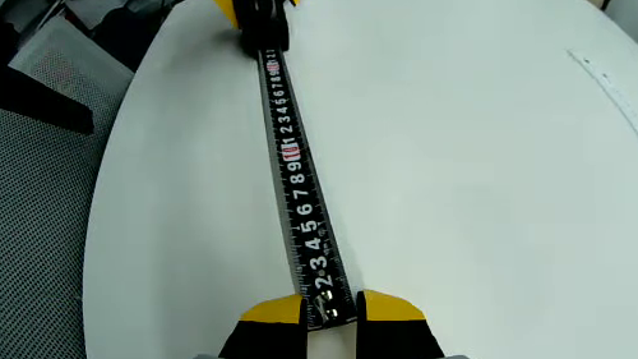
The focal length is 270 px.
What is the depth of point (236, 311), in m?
0.125
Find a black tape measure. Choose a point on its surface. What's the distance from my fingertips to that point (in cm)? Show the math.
Where the fingertips would meet: pixel (341, 284), depth: about 12.5 cm
Black tape measure: pixel (318, 266), depth: about 12.5 cm
Forward = object depth - fingertip depth = 12.5 - 12.5 = 0.0 cm
Right of the fingertips: about -1.1 cm
Down from the fingertips: about -1.1 cm
Total distance = sqrt(forward^2 + right^2 + down^2) = sqrt(0.0^2 + (-1.1)^2 + (-1.1)^2) = 1.6 cm
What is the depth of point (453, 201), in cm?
14.9
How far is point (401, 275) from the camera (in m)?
0.130
